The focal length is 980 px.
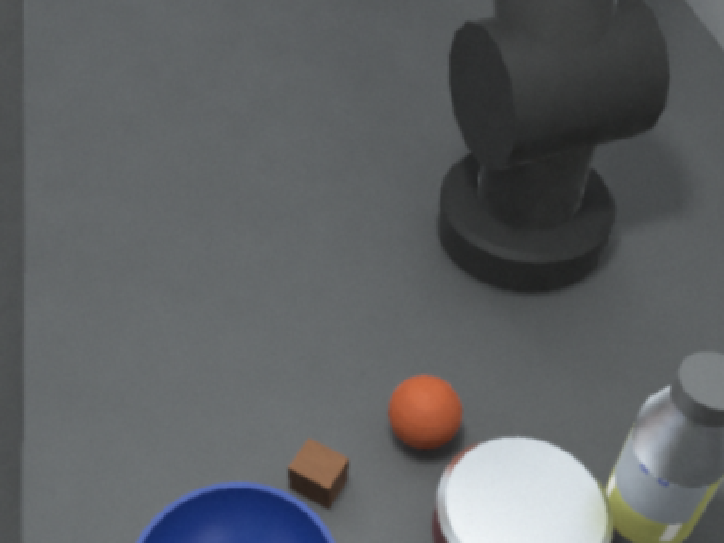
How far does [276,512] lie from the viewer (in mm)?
487

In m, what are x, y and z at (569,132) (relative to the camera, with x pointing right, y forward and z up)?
(0.110, 0.532, 0.074)

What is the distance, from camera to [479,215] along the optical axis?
0.61m

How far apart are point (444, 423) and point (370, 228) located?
0.18 metres

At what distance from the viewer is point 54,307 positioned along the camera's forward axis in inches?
23.54

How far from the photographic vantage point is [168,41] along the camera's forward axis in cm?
78.5

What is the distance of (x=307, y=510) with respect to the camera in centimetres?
47.6

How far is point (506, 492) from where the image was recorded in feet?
1.59

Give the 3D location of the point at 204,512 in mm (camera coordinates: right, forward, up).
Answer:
(-80, 486, -122)

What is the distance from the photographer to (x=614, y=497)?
488 mm

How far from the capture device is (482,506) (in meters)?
0.48

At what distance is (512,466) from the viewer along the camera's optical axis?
1.624 ft

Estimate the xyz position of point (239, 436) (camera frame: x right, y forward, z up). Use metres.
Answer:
(-0.069, 0.541, -0.093)
